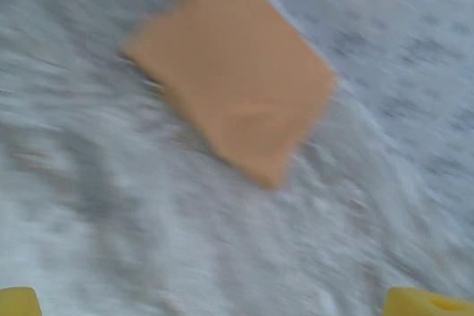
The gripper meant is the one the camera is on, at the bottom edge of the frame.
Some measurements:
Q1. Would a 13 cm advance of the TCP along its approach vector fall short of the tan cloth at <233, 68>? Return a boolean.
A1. True

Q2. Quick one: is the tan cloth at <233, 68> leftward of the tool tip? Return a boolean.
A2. False

